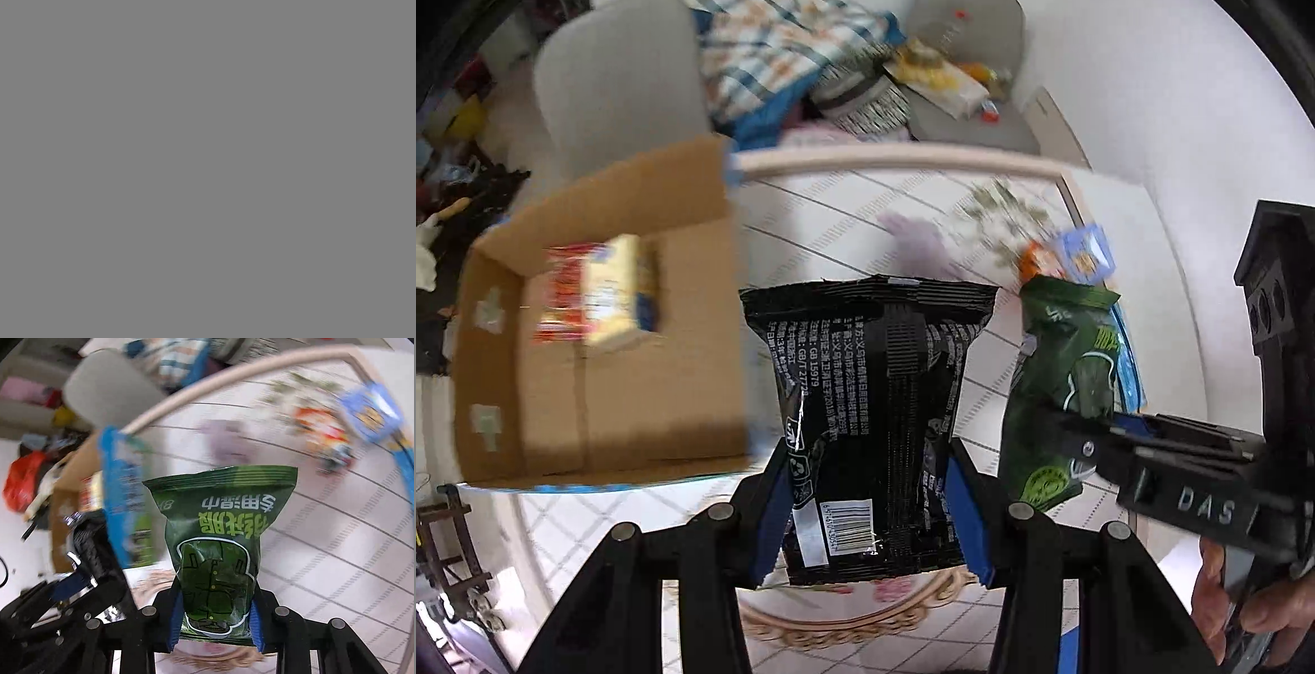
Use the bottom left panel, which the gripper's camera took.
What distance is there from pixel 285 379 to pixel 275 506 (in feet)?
0.890

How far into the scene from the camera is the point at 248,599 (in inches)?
3.40

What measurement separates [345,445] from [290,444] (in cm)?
7.7

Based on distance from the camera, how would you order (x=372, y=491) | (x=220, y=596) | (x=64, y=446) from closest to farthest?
1. (x=220, y=596)
2. (x=372, y=491)
3. (x=64, y=446)

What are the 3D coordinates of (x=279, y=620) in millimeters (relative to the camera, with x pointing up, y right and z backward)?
(-49, 32, -67)

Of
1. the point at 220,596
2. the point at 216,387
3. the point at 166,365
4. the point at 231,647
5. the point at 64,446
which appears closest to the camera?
the point at 220,596

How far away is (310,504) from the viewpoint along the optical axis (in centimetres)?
21.1

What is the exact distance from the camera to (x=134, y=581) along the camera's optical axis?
13.61 inches

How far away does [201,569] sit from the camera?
92mm

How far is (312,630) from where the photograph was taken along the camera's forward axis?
6.1 centimetres

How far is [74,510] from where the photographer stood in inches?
18.79

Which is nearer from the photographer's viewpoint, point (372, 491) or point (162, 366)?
point (372, 491)

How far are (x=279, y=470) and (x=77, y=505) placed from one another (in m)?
0.588

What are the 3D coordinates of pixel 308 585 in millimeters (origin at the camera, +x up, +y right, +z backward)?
(-97, 127, -200)

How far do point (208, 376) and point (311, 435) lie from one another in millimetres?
691

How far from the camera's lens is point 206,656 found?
0.254 metres

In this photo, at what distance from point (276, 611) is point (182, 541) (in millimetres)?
58

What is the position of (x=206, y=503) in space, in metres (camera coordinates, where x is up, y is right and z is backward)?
(0.001, -0.001, -0.093)

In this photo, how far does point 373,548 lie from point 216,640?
212mm

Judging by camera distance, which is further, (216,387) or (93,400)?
(93,400)

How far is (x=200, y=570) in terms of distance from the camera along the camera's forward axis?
0.092 meters

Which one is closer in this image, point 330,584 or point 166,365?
point 330,584

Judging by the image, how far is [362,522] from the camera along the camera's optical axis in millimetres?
175
